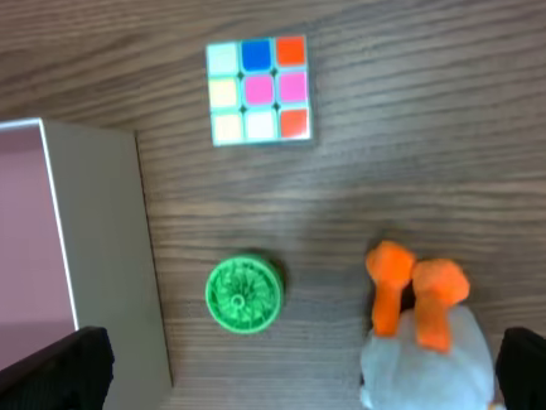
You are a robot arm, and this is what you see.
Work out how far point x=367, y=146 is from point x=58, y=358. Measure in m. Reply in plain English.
About 0.226 m apart.
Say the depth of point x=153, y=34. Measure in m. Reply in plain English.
0.288 m, roughly.
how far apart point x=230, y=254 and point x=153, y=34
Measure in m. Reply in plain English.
About 0.162 m apart.
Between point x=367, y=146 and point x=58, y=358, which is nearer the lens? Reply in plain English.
Pretty sure it's point x=58, y=358.
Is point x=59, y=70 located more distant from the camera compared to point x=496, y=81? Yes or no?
Yes.
